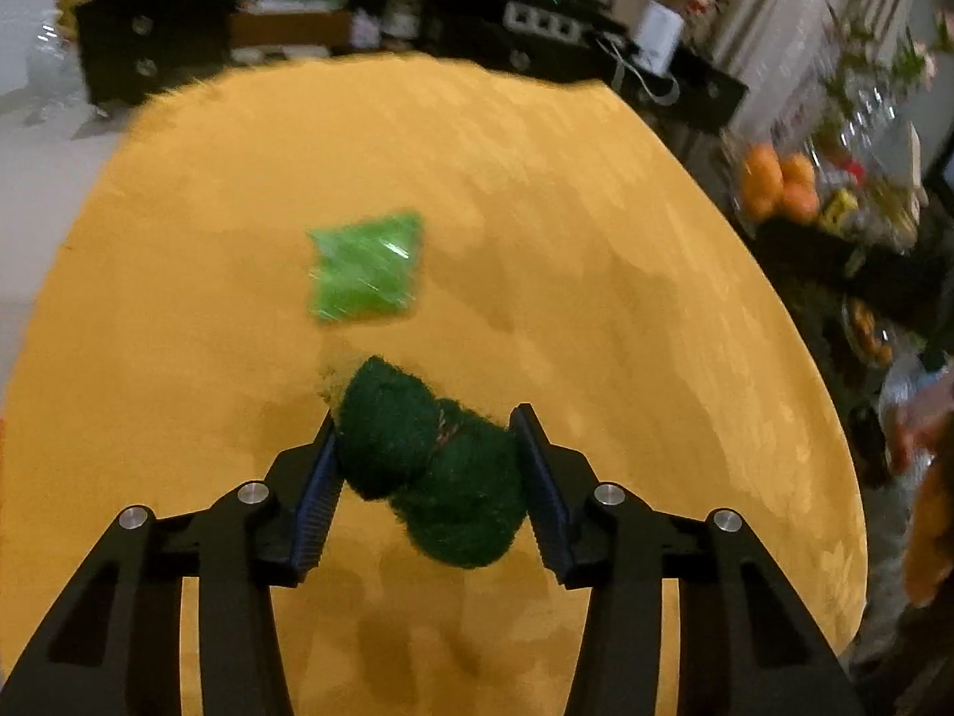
* **the crumpled bright green wrapper_width (cm):** 5.4
* **measured distance the crumpled bright green wrapper at (x=366, y=274) to the yellow-orange patterned cloth at (x=563, y=244) (cm):** 13.9
* **the yellow-orange patterned cloth depth estimate (cm):** 26.4
